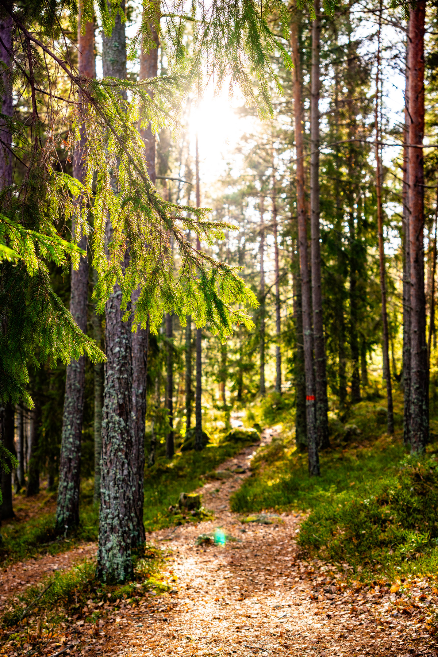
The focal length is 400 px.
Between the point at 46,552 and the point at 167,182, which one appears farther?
the point at 167,182

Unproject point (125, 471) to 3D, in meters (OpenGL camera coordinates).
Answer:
(-1.38, -2.11, -5.95)

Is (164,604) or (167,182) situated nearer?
(164,604)

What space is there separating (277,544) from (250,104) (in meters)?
7.15

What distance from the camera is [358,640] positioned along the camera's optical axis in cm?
412

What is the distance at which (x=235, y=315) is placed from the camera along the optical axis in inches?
161

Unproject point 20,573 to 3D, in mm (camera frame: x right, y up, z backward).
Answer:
(-3434, -4244, -7004)

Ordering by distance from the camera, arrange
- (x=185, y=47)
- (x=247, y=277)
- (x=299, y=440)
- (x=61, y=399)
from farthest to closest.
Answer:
(x=247, y=277)
(x=299, y=440)
(x=61, y=399)
(x=185, y=47)

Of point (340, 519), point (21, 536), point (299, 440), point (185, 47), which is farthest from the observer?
point (299, 440)

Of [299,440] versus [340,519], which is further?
[299,440]

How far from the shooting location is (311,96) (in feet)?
38.9

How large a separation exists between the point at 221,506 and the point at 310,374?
416 cm

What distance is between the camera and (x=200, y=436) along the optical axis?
54.4 ft

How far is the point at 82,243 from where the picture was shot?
984 centimetres

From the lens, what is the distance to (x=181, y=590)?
566 centimetres

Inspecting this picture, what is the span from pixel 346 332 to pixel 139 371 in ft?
29.0

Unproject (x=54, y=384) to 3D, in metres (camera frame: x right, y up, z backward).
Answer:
(-4.86, -1.66, -11.94)

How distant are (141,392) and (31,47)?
5539 mm

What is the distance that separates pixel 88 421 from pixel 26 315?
947cm

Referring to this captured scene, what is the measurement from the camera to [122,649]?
169 inches

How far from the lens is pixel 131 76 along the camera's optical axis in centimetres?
1044

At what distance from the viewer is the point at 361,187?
13570 millimetres

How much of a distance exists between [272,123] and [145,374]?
28.1 ft
